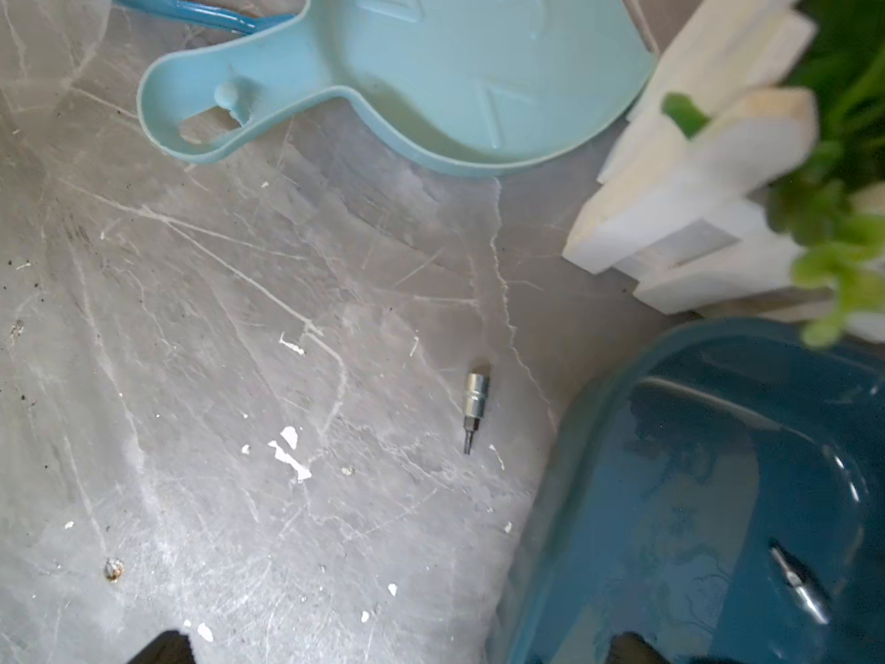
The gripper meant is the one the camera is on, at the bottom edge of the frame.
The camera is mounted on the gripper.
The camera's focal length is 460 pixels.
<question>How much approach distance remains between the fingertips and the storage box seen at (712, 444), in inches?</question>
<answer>Close to 5 in.</answer>
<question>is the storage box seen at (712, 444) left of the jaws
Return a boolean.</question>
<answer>false</answer>
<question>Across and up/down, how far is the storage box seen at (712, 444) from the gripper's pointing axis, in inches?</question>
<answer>Go 6 in right and 1 in down.</answer>
